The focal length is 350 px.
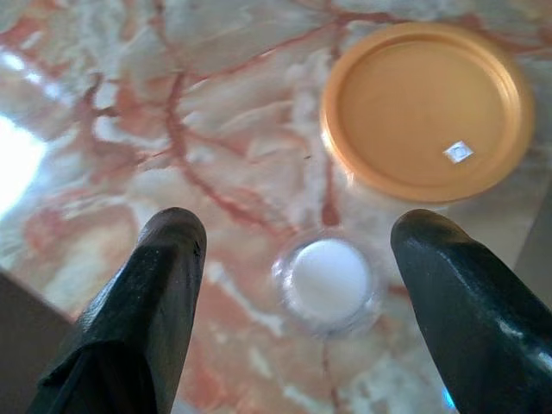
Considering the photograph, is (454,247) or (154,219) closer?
(454,247)

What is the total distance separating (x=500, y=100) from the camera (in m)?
0.189

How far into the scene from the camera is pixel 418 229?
87 millimetres

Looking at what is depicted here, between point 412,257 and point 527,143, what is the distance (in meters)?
0.142

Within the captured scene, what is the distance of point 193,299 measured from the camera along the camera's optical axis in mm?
91

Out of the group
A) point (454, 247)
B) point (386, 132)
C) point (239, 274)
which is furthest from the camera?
point (239, 274)

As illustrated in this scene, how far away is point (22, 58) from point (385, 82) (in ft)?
1.015

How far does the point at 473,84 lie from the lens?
0.642ft

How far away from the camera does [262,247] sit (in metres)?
0.233

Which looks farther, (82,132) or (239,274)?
(82,132)

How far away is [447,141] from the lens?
0.189 meters

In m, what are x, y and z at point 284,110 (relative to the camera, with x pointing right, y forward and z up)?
(0.004, 0.257, 0.069)

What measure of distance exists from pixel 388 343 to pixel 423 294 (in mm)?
142

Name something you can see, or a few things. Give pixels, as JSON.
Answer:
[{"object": "white cap", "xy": [332, 279]}]

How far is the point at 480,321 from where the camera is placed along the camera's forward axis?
0.201 ft

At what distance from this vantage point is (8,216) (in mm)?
264

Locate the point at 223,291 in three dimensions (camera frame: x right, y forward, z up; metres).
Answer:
(-0.036, 0.228, -0.056)

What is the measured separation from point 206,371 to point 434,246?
18.7cm
